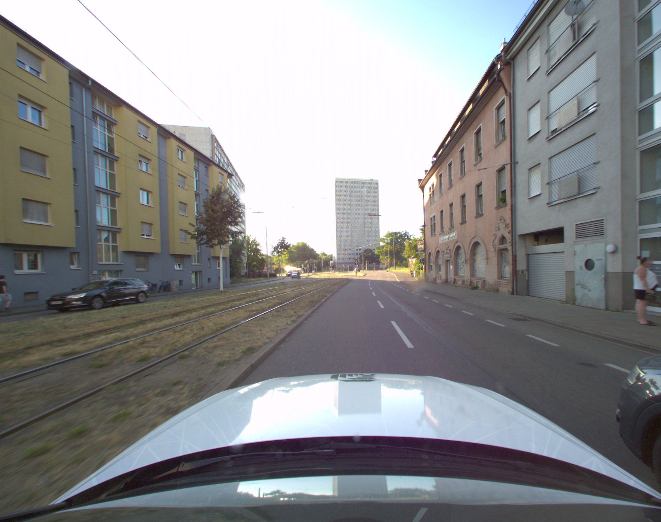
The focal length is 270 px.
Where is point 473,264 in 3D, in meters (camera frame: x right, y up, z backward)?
(10.58, -0.27, -19.46)

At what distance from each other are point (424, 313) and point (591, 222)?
6.58m

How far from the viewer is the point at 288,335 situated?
260 inches

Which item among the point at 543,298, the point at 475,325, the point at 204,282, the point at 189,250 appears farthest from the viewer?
the point at 204,282

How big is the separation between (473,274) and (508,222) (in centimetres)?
625

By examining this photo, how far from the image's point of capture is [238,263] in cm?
4546

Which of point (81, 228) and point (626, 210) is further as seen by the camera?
point (81, 228)

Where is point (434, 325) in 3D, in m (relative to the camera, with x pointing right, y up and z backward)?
(2.97, -1.81, -7.53)

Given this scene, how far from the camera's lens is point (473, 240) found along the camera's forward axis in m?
18.7

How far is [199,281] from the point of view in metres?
33.2

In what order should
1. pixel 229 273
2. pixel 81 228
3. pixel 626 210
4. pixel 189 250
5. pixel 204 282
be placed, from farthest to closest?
pixel 229 273
pixel 204 282
pixel 189 250
pixel 81 228
pixel 626 210

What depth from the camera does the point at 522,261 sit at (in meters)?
13.1

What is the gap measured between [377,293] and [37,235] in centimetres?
2063

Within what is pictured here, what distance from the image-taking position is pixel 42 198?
17248 millimetres

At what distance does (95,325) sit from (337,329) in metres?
6.65

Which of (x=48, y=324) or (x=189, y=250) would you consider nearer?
(x=48, y=324)

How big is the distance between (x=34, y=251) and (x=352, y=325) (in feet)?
67.1

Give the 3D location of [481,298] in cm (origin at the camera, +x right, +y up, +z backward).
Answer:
(789, -193, -1365)

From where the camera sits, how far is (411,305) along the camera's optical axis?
1204 centimetres

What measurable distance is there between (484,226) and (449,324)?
39.3 feet

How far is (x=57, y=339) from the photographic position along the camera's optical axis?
244 inches

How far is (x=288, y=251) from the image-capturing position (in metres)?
36.0

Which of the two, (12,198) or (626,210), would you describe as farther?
(12,198)
